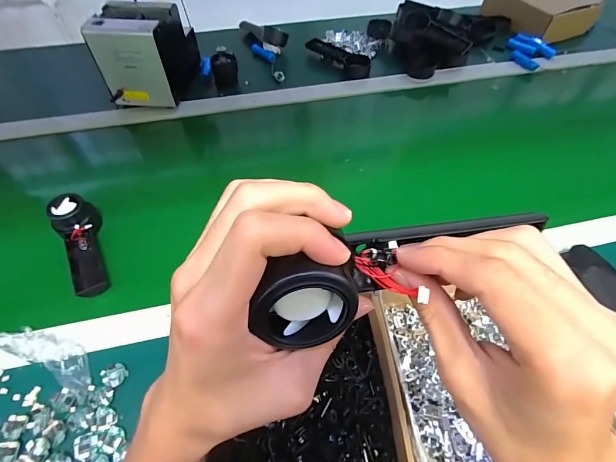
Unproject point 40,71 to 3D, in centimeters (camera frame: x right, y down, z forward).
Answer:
(-104.6, -62.6, 138.0)

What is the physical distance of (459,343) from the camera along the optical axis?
0.531ft

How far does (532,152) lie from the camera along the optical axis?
6.032ft

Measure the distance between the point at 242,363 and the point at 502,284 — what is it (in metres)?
0.11

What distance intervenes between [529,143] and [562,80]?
1.238 feet

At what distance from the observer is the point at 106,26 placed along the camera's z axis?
60.4cm

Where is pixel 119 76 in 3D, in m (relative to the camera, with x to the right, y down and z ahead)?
(-0.357, -0.293, 0.669)

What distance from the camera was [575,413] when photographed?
0.12m

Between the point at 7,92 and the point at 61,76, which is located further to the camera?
the point at 61,76

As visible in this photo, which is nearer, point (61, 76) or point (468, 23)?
point (468, 23)

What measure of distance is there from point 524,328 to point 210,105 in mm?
737

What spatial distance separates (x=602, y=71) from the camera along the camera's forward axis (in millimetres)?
1321

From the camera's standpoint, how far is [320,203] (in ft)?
0.50

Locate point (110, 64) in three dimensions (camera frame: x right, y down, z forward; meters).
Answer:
(-0.362, -0.306, 0.647)

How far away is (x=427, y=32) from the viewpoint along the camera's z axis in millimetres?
816

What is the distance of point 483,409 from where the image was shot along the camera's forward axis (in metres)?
0.15

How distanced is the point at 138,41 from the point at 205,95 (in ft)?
0.68

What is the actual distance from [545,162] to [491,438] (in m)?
2.03

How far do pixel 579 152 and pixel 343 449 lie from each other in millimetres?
1832

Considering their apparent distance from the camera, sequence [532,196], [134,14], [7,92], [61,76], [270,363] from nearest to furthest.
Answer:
[270,363], [134,14], [7,92], [61,76], [532,196]

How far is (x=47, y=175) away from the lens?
732 mm

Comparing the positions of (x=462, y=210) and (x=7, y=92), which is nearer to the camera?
(x=7, y=92)

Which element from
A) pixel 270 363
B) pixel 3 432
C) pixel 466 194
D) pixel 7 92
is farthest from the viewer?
pixel 466 194
